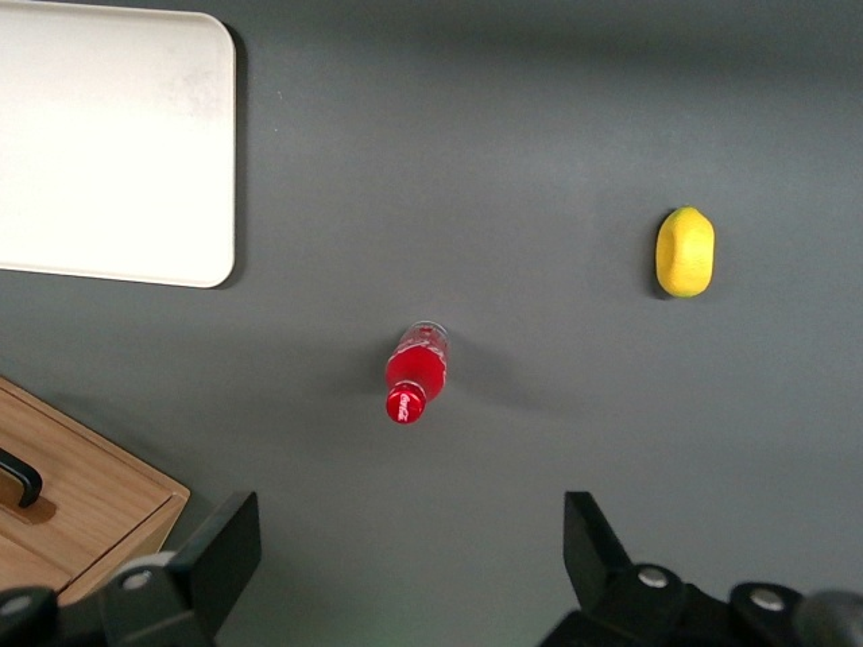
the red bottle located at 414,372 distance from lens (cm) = 41.7
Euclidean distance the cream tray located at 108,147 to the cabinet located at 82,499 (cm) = 36.5
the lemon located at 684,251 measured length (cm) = 8.9
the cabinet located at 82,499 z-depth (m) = 0.523
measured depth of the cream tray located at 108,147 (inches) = 21.3
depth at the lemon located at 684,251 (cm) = 48.6
